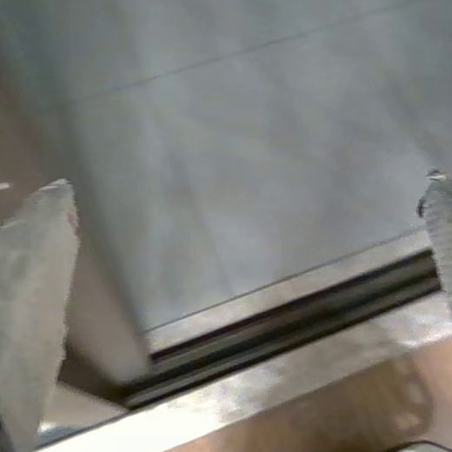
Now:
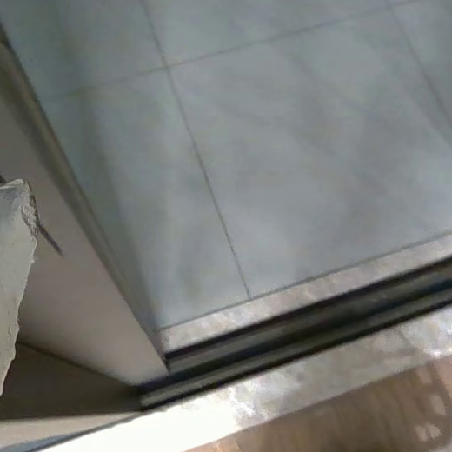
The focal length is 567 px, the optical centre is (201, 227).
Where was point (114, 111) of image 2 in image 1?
[95, 124]
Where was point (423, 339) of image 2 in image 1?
[399, 330]
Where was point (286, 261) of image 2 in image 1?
[264, 261]
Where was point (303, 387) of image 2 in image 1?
[285, 381]
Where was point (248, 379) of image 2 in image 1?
[231, 376]
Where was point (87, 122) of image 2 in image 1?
[69, 135]
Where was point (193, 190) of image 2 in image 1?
[173, 197]
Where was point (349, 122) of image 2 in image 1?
[320, 127]
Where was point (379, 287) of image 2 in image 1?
[355, 283]
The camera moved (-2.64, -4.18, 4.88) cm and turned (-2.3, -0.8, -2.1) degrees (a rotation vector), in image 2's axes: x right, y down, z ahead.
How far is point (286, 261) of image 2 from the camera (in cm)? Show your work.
Same point in image 1: (264, 261)
Lens distortion: small
Without the rotation = (264, 261) rotated by (2.3, 0.8, 2.1) degrees = (271, 241)
Shift in y = 241 − 261 = -20 px
Pixels from centre = 241 − 227 = 14 px
Depth = (focal length × move down − pixels from centre × move ahead) / shift = (567 × (-4.18) − 14 × 4.88) / (-20) = (-2370.06 − 68.32) / (-20) = -2438.38 / (-20) = 121.9 cm
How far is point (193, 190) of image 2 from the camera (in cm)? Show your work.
Same point in image 1: (173, 197)
Lens distortion: small
Without the rotation = (173, 197) rotated by (2.3, 0.8, 2.1) degrees = (182, 173)
Shift in y = 173 − 190 = -17 px
Pixels from centre = 173 − 227 = -54 px
Depth = (focal length × move down − pixels from centre × move ahead) / shift = (567 × (-4.18) − (-54) × 4.88) / (-17) = (-2370.06 − (-263.52)) / (-17) = -2106.54 / (-17) = 123.9 cm
